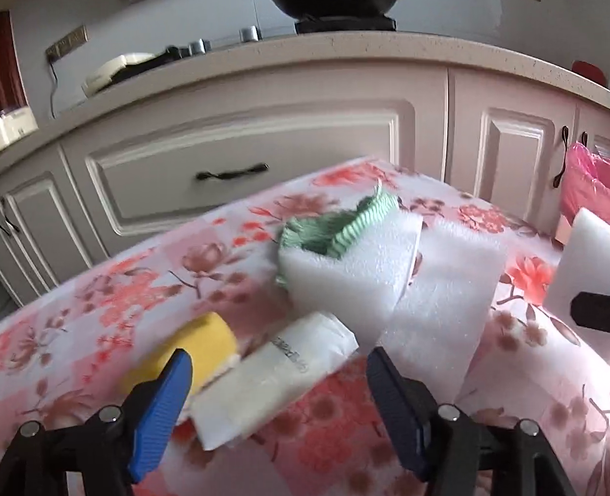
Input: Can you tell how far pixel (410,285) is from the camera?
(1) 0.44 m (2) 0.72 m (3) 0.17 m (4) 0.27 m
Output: 3
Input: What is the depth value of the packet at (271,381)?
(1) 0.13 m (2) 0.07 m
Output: 1
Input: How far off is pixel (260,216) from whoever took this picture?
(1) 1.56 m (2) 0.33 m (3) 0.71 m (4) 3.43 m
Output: 2
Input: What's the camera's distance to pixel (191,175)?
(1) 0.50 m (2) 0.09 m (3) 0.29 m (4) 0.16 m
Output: 1
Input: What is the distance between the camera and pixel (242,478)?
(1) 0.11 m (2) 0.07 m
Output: 1
